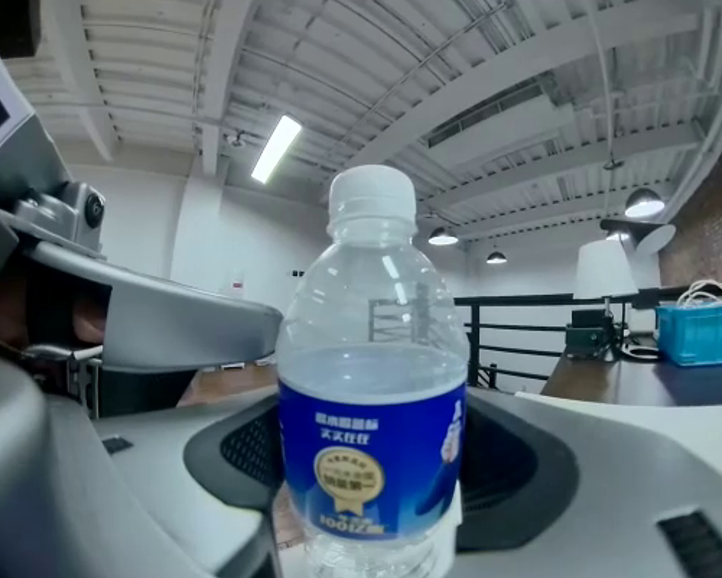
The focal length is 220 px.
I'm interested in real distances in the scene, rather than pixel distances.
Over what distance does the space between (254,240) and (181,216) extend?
3.444 ft

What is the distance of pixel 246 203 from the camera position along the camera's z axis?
281.0 cm

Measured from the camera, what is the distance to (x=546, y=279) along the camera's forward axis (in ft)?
12.46

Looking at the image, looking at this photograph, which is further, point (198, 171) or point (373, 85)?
point (198, 171)

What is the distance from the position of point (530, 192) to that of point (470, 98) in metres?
2.59

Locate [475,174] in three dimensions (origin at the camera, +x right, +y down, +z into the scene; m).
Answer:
(1.697, -1.710, 2.727)

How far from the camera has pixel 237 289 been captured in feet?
8.92

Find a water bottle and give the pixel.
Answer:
[370,445]

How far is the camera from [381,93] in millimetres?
1595

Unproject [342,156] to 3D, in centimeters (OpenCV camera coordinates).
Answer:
(-26.1, -174.9, 259.9)

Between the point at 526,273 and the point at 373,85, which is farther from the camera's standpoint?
the point at 526,273

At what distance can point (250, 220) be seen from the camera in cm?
286.1

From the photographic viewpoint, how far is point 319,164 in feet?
9.03

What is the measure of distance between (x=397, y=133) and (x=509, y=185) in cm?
180.9

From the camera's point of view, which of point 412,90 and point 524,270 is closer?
point 412,90

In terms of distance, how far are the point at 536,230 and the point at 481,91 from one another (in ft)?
13.19

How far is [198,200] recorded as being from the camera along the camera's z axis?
241.1cm

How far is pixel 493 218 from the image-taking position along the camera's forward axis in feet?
13.31
